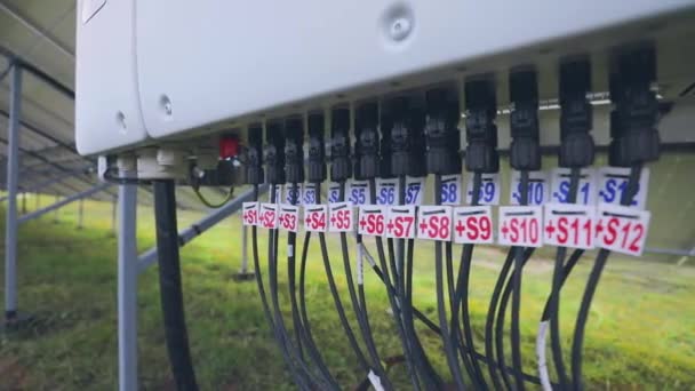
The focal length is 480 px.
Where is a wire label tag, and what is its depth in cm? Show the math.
Location: (569, 225)
Edges: (544, 222), (593, 229)
Span in the image = √((593 − 544)² + (229 − 222)²) = 49 px
Real span ≈ 2.7 cm
Distance from the camera = focal length × real span ÷ span in the image = 480 × 2.7 ÷ 49 = 26.4 cm
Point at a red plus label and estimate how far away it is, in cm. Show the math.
Location: (622, 229)
Edges: (597, 218), (646, 239)
Span in the image = √((646 − 597)² + (239 − 218)²) = 53 px
Real span ≈ 2.8 cm
Distance from the camera = focal length × real span ÷ span in the image = 480 × 2.8 ÷ 53 = 25.4 cm
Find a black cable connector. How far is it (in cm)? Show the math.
Location: (634, 106)
Edges: (632, 165), (636, 45)
Span in the image = √((636 − 632)² + (165 − 45)²) = 120 px
Real span ≈ 6.3 cm
Distance from the camera = focal length × real span ÷ span in the image = 480 × 6.3 ÷ 120 = 25.2 cm
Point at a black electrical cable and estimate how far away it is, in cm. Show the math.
Location: (292, 279)
Edges: (292, 185), (301, 359)
Span in the image = √((301 − 292)² + (359 − 185)²) = 174 px
Real span ≈ 15.6 cm
Distance from the camera = focal length × real span ÷ span in the image = 480 × 15.6 ÷ 174 = 43.0 cm
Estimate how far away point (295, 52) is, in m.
0.284
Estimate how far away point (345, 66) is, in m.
0.264
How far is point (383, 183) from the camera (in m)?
0.369
